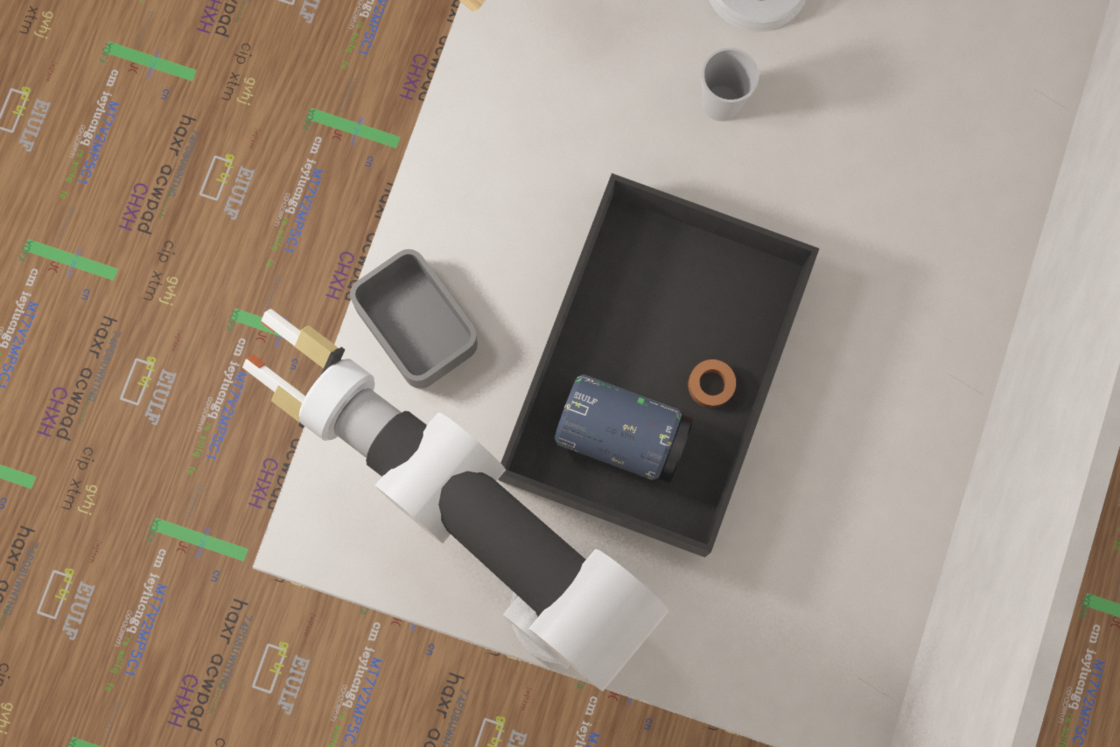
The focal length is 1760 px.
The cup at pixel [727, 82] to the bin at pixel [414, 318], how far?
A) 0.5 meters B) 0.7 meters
A)
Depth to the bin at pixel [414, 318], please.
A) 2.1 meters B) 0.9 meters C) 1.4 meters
A)
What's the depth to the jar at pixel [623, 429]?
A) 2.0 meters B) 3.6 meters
A)
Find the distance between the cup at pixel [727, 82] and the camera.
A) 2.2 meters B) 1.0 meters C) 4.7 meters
A)
